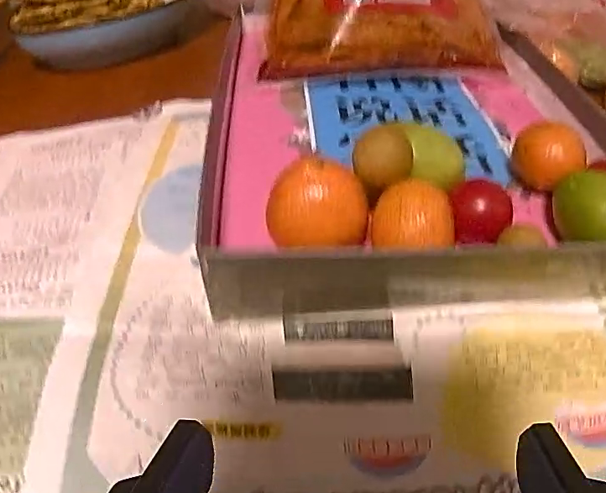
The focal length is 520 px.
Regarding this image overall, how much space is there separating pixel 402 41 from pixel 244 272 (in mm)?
227

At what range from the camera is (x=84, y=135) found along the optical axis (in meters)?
0.32

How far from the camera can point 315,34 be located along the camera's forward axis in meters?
0.34

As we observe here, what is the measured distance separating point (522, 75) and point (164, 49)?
0.984 ft

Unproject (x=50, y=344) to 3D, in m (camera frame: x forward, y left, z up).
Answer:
(0.199, 0.108, -0.039)

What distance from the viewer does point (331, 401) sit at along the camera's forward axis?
18.2 cm

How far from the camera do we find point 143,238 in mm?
246

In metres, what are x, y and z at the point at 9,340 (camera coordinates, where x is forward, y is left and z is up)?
(0.200, 0.131, -0.038)

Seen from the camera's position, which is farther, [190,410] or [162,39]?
[162,39]

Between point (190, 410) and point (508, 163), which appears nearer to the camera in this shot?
point (190, 410)

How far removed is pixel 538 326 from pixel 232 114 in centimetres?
21.4

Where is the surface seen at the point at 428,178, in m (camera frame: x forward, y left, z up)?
(0.221, -0.054, 0.030)

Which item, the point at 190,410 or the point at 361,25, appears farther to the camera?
the point at 361,25

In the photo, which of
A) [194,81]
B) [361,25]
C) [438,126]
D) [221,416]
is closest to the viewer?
[221,416]

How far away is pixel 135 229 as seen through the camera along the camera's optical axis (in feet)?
0.82

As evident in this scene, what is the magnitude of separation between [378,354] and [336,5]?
244 millimetres

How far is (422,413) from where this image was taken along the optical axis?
177 millimetres

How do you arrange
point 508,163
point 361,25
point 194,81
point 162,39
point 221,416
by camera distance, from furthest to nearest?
1. point 162,39
2. point 194,81
3. point 361,25
4. point 508,163
5. point 221,416

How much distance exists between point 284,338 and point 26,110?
0.30m

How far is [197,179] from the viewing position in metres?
0.28

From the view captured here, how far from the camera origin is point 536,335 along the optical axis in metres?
0.20

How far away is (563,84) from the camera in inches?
12.42

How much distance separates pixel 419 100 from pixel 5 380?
0.950ft
